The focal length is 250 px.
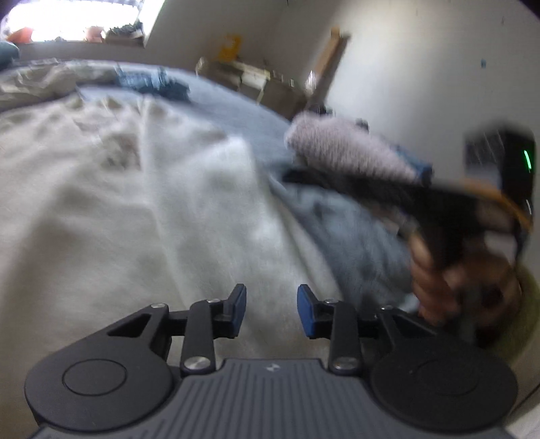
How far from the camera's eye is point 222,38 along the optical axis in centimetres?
180.6

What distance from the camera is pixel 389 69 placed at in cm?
144.8

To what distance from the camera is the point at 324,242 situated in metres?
0.304

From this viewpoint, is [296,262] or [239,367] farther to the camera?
[296,262]

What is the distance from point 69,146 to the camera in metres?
0.223

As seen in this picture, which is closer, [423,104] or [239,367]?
[239,367]

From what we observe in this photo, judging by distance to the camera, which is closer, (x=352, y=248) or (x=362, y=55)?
(x=352, y=248)

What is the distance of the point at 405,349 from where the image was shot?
0.062 m

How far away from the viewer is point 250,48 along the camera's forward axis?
2.029 metres

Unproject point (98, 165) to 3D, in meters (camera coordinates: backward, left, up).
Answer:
(-0.217, 0.188, 0.072)

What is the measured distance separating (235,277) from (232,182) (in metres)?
0.134

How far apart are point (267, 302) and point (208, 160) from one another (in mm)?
206

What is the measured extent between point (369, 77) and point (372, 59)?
0.168 metres

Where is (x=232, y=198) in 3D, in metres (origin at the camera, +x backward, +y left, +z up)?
(-0.262, 0.043, 0.036)

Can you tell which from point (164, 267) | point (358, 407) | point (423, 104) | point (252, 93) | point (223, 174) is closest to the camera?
point (358, 407)

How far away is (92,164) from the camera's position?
0.698ft

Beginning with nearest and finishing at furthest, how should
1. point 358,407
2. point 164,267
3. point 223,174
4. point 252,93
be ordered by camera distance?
point 358,407
point 164,267
point 223,174
point 252,93

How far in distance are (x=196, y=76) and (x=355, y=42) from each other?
4.342ft

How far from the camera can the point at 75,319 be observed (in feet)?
0.358

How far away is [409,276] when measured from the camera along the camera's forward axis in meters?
0.350

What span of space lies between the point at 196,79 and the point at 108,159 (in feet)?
4.097

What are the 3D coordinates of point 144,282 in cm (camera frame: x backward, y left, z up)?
(-15.7, 8.9, -3.5)

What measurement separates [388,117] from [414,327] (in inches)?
74.75
